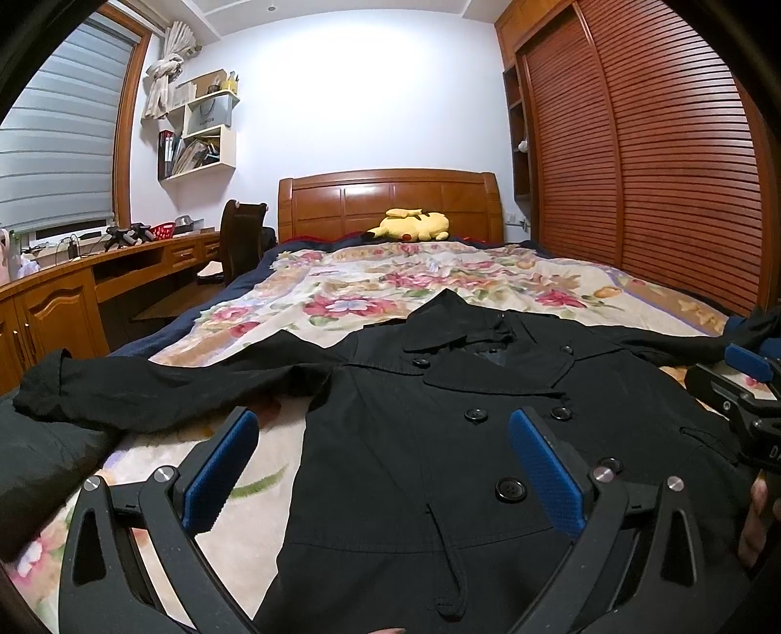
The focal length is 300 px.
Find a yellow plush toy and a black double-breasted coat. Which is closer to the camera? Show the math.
Yellow plush toy: at (415, 225), depth ≈ 145.8 cm
Black double-breasted coat: at (439, 419), depth ≈ 25.7 cm
Compare the depths: 25.7 < 145.8
Answer: black double-breasted coat
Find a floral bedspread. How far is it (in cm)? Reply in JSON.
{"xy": [390, 288], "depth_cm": 77.7}
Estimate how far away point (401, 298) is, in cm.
68.1
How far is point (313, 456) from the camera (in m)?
0.212
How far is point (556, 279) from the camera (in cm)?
78.2
